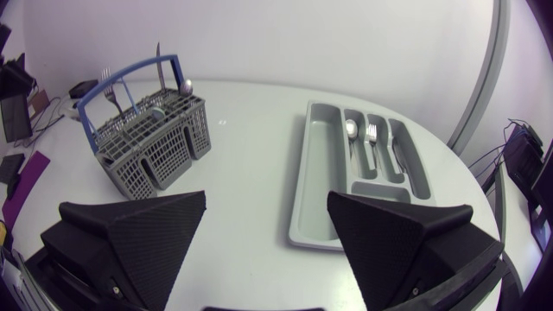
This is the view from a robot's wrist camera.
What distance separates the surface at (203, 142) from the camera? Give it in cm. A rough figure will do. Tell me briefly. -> Depth: 39 cm.
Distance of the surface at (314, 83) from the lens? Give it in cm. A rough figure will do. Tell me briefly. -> About 68 cm from the camera.
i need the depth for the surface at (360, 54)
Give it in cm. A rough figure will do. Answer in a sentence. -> It's 57 cm away.
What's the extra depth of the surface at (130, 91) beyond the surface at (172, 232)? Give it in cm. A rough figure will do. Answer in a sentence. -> It's 62 cm deeper.
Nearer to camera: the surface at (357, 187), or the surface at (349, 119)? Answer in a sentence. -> The surface at (357, 187) is the nearer one.
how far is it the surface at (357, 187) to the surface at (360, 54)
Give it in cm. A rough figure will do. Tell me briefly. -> Approximately 49 cm.
